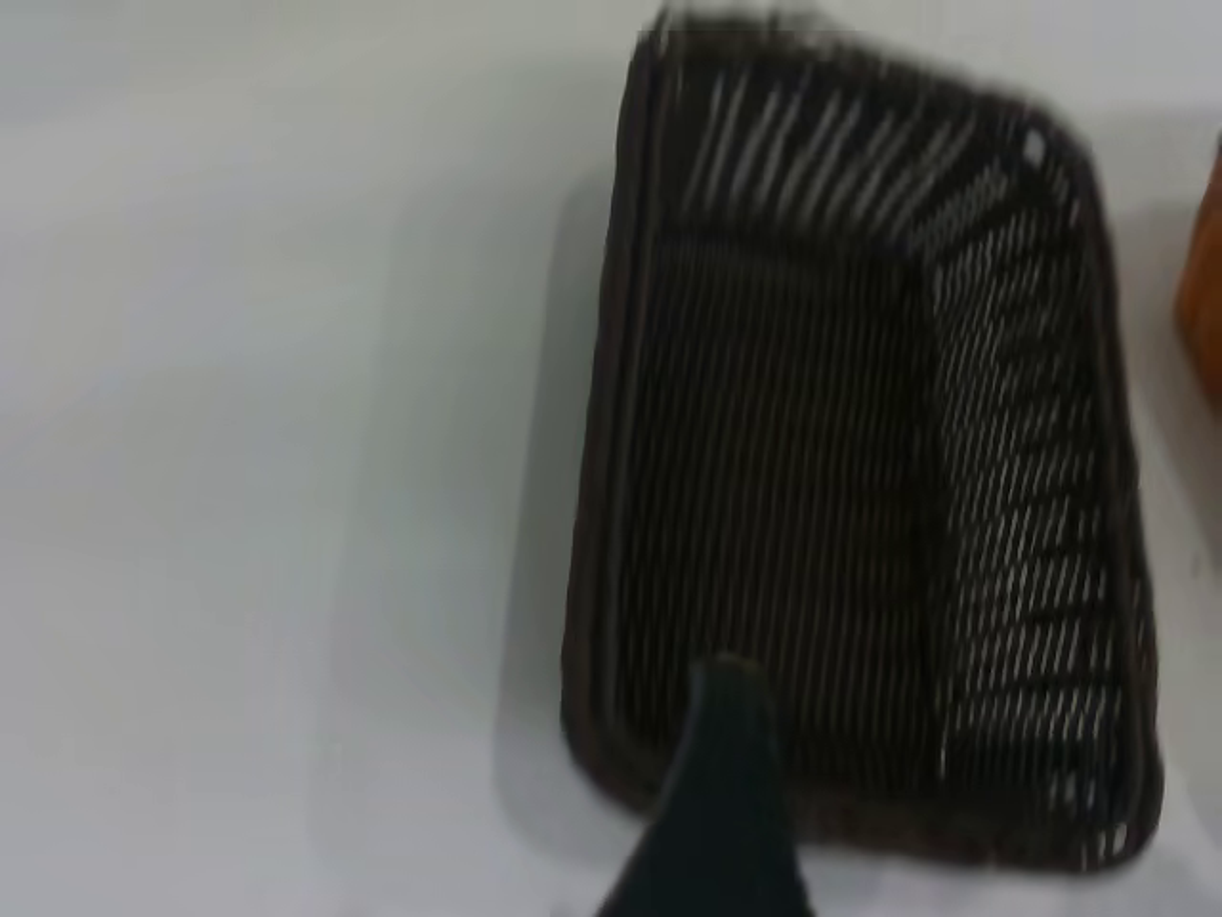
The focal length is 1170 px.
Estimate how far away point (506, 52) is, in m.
0.569
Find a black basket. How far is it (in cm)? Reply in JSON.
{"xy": [858, 478], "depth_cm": 49.3}
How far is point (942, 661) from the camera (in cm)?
46.2
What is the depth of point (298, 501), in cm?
45.5
